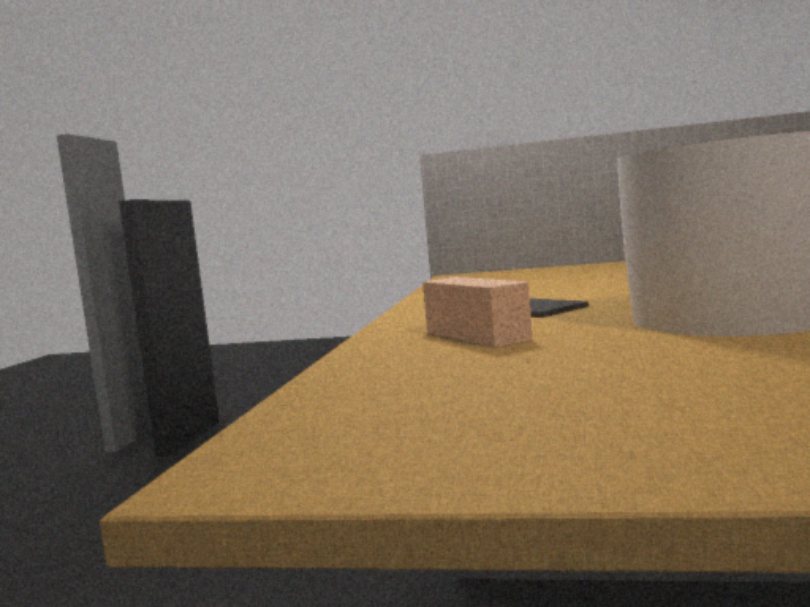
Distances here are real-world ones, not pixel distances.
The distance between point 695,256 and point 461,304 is 25.2 cm.
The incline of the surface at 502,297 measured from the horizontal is 90°.
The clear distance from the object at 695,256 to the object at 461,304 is 12.4 cm.
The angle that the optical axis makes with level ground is 7°.
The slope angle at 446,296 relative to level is 90°.
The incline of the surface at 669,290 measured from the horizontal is 86°.
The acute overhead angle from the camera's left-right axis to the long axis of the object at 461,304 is 63°.
